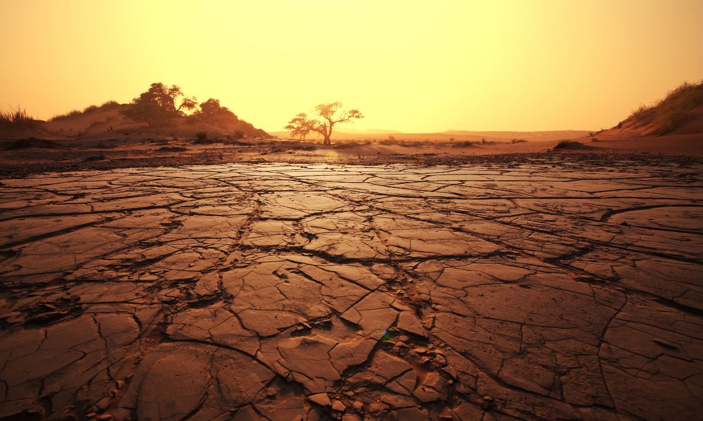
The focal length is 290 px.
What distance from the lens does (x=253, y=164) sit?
24.7 ft

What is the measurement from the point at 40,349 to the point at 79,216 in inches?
86.4

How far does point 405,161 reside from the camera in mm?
8711

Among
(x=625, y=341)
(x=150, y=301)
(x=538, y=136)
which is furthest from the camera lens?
(x=538, y=136)

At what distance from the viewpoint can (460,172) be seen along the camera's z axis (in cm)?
603

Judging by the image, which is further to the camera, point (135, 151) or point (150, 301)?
point (135, 151)

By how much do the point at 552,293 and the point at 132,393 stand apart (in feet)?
6.72

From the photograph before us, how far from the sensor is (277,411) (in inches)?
39.1

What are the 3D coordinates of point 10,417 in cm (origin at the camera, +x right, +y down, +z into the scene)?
(-111, 68, 95)

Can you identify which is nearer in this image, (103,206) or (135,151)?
(103,206)

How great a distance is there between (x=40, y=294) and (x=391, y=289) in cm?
195

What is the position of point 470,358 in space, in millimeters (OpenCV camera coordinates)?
(495, 616, 1212)

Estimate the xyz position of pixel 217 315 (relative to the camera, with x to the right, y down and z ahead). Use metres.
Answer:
(-0.68, 0.53, 1.47)

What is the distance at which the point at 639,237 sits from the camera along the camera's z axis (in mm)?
2420

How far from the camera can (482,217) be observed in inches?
119

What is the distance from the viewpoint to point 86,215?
290 centimetres

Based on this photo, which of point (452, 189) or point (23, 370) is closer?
point (23, 370)

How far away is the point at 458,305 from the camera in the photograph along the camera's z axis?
1.57 m

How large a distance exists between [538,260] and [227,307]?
2053 millimetres

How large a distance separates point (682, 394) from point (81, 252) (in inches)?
131

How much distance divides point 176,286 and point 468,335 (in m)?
1.62

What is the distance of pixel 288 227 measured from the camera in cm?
270

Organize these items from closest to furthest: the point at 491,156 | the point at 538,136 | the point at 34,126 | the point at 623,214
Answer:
1. the point at 623,214
2. the point at 491,156
3. the point at 34,126
4. the point at 538,136
